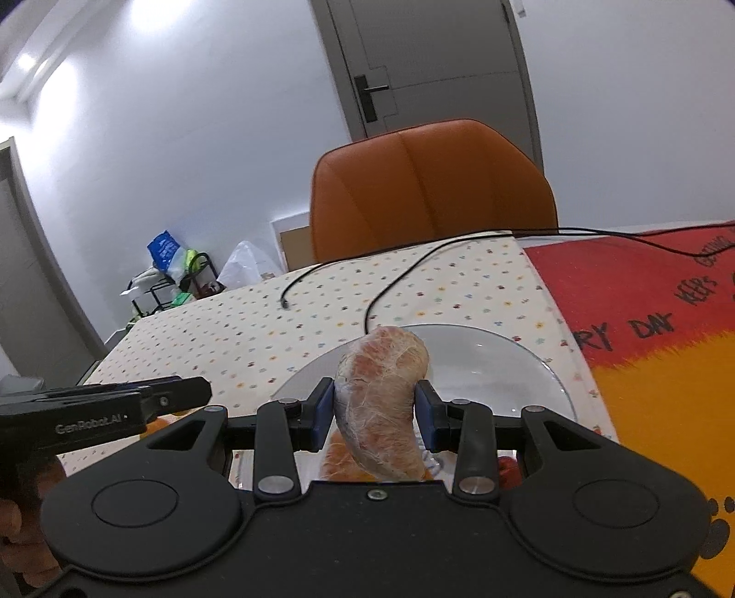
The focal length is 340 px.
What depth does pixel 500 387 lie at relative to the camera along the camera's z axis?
0.216 m

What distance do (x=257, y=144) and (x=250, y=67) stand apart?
0.407m

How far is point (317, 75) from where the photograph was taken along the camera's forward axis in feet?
4.282

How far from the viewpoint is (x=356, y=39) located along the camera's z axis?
1.200 meters

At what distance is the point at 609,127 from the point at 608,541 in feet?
5.314

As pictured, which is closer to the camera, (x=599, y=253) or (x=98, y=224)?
(x=599, y=253)

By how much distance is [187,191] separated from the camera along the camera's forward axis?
5.347 feet

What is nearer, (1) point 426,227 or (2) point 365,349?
(2) point 365,349

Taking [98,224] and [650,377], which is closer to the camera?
[650,377]

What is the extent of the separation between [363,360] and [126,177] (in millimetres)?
2246

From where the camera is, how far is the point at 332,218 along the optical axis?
54.3 cm

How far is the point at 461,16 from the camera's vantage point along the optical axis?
109.6 centimetres

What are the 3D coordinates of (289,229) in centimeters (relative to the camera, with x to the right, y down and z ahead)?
(-44.7, -37.9, 167.9)

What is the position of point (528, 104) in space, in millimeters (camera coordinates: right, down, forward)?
(702, -928, 1286)

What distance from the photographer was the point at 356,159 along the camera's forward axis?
57.8cm

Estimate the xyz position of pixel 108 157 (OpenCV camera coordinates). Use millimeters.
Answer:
(-1672, -912, 1497)

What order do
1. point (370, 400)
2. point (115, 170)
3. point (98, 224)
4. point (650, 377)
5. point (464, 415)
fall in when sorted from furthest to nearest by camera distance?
1. point (98, 224)
2. point (115, 170)
3. point (650, 377)
4. point (370, 400)
5. point (464, 415)

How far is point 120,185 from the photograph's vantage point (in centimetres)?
160.3

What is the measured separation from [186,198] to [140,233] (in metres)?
0.475

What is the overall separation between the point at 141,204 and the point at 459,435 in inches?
88.54

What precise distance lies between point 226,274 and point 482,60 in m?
1.608

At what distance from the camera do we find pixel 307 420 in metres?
0.098

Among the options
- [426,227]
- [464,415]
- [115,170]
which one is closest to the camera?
[464,415]
